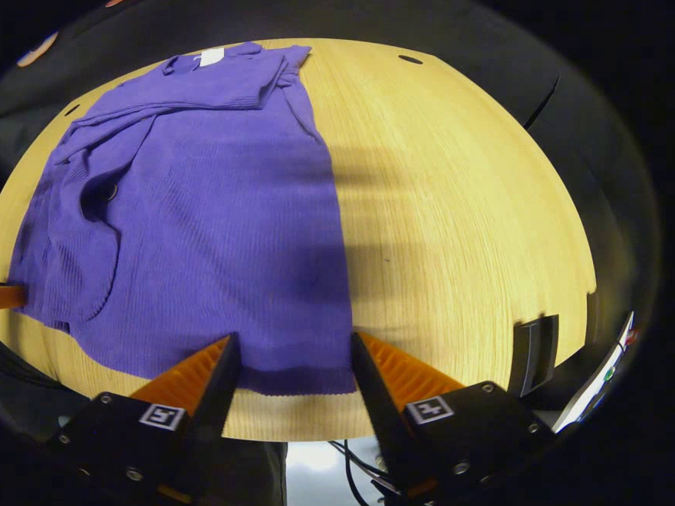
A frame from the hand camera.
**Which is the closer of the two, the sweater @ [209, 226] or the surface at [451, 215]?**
sweater @ [209, 226]

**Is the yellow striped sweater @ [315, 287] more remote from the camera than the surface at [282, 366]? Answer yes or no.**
no yellow striped sweater in this image

